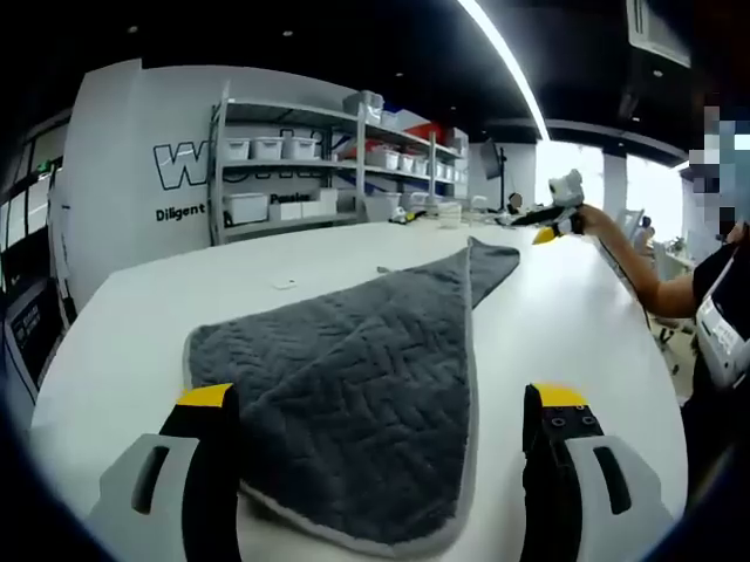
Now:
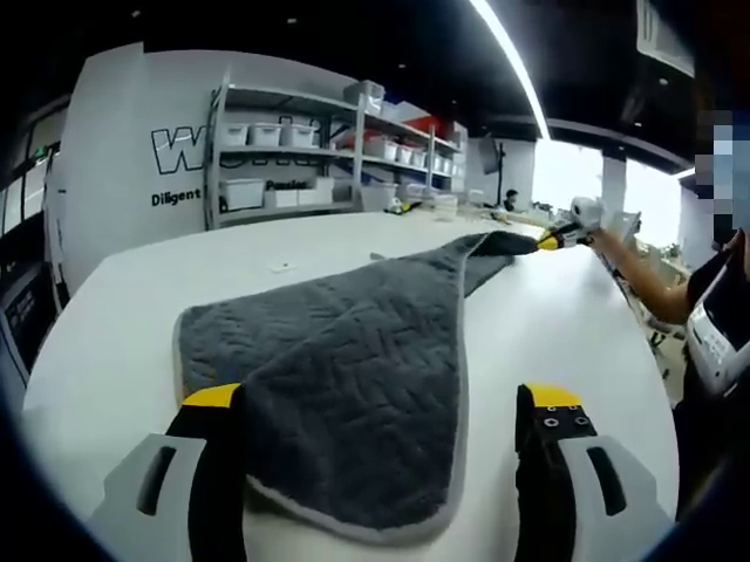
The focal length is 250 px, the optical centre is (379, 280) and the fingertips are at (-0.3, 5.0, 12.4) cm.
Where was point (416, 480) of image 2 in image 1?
[425, 495]
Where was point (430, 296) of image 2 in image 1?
[436, 311]
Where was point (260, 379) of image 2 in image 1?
[271, 402]
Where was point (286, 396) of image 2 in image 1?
[296, 417]
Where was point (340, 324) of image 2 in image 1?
[348, 344]
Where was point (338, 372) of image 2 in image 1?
[347, 393]
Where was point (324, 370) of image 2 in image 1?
[333, 391]
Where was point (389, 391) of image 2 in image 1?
[399, 409]
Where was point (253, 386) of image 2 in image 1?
[264, 409]
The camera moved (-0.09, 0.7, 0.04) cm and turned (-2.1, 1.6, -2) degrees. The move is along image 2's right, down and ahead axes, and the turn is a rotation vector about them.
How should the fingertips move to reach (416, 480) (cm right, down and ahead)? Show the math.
Same point in image 1: (425, 495)
Lens distortion: too large to triangulate
Depth by eye: about 9.6 cm
Right of the camera: about 1.9 cm
Down from the camera: about 10.2 cm
From the fingertips = (right, down, depth) - fingertips = (1.9, 10.2, 9.6) - (-0.3, 5.0, 12.4) = (2.2, 5.2, -2.8) cm
Between the fingers? no
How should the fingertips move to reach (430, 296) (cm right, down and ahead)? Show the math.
Same point in image 1: (436, 311)
Lens distortion: small
Without the rotation = (436, 311) rotated by (2.1, -1.6, 2) degrees = (428, 303)
Parallax in y = 303 - 296 = 7 px, too small to triangulate
Depth by eye: about 29.2 cm
Right of the camera = (x - centre x) * depth / focal length = (430 - 379) * 29.2 / 250 = 6.0 cm
Down from the camera = (y - centre y) * depth / focal length = (296 - 280) * 29.2 / 250 = 1.9 cm
From the fingertips = (right, down, depth) - fingertips = (6.0, 1.9, 29.2) - (-0.3, 5.0, 12.4) = (6.3, -3.1, 16.8) cm
Between the fingers? no
